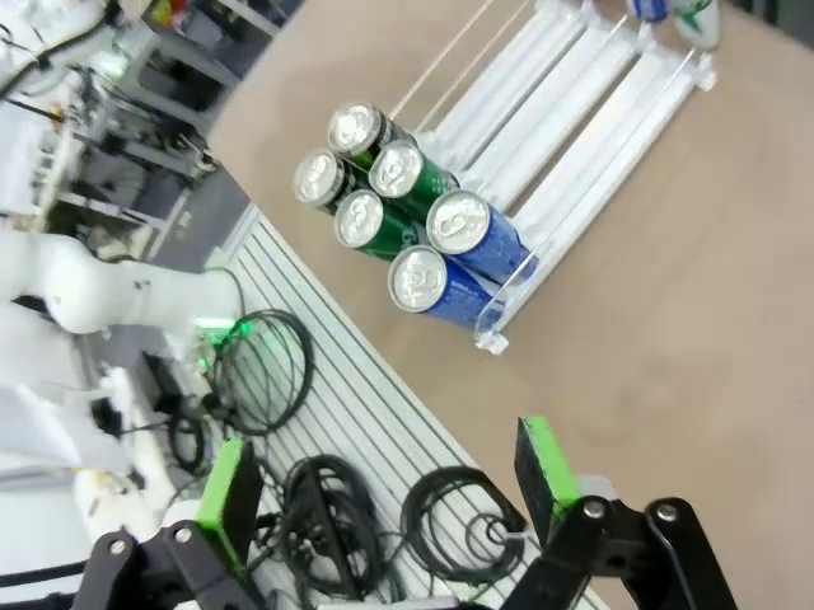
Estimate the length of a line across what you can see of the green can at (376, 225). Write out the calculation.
Actual span ≈ 4.4 cm
Edge pixels: (361, 249), (389, 206)
Span in the image = sqrt((389 - 361)^2 + (249 - 206)^2) = 51 px
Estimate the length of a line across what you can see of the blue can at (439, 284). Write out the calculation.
Actual span ≈ 4.6 cm
Edge pixels: (422, 313), (453, 262)
Span in the image = sqrt((453 - 422)^2 + (313 - 262)^2) = 60 px
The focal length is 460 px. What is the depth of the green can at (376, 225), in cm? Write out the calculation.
Distance from the camera = focal length * actual span / span in the image = 460 * 4.4 / 51 = 39.7 cm
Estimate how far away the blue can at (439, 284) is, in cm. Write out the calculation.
Distance from the camera = focal length * actual span / span in the image = 460 * 4.6 / 60 = 35.3 cm
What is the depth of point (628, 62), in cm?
40.9
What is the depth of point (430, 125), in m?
0.54
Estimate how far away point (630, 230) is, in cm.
40.2
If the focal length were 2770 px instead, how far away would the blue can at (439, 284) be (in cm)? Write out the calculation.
Distance from the camera = focal length * actual span / span in the image = 2770 * 4.6 / 60 = 212.4 cm
